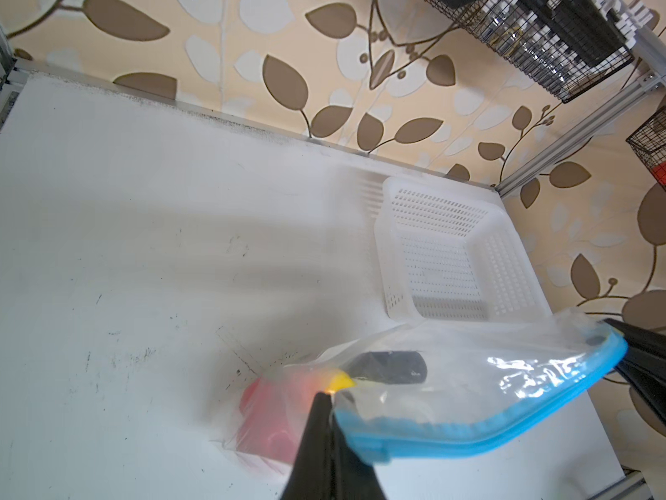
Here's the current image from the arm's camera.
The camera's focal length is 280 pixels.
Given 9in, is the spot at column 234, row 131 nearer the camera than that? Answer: No.
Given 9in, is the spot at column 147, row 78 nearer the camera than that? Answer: No.
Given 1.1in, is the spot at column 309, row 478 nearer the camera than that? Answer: No.
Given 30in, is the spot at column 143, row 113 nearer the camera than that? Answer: Yes.
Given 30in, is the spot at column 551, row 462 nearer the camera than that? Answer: Yes.
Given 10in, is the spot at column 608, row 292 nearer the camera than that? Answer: No.
